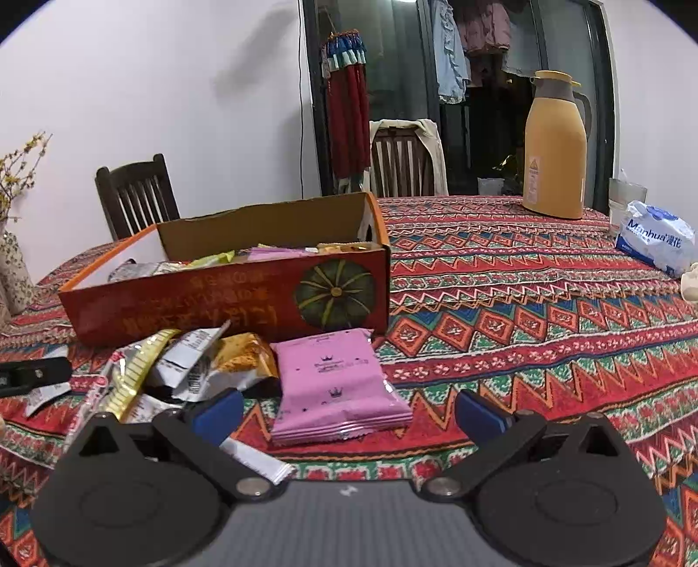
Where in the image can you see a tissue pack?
(659, 240)

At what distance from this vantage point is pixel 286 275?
0.223 metres

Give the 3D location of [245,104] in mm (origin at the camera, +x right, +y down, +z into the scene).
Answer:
(-629, -1272, 1579)

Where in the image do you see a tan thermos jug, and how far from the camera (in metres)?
[554,148], 0.475 metres

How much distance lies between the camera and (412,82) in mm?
1667

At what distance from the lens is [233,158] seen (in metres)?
1.736

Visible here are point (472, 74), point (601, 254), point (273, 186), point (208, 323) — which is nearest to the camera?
point (208, 323)

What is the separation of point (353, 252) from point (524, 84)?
415.8cm

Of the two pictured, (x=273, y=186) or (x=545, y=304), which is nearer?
(x=545, y=304)

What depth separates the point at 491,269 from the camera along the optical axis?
34.0 cm

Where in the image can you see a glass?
(624, 201)

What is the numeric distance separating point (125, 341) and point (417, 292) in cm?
28.9

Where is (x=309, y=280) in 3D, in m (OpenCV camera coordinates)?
(-0.029, -0.024, 0.226)

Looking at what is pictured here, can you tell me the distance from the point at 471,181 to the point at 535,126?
3.202 meters

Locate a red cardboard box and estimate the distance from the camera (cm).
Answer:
(218,301), 23.4 cm

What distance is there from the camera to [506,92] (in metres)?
2.734

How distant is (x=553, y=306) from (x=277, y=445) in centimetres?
26.8

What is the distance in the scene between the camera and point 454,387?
19.7 cm

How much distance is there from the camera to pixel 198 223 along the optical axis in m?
0.424

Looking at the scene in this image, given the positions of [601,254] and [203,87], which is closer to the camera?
[601,254]

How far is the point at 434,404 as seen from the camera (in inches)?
7.35
